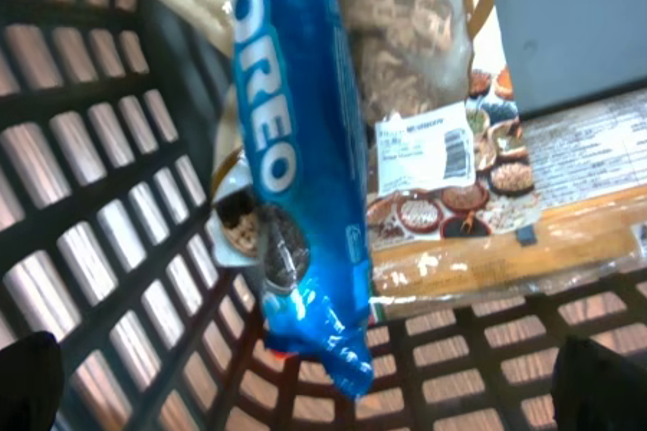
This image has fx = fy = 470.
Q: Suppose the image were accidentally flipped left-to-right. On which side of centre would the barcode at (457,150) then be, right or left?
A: Left.
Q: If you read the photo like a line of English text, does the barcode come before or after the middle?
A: After.
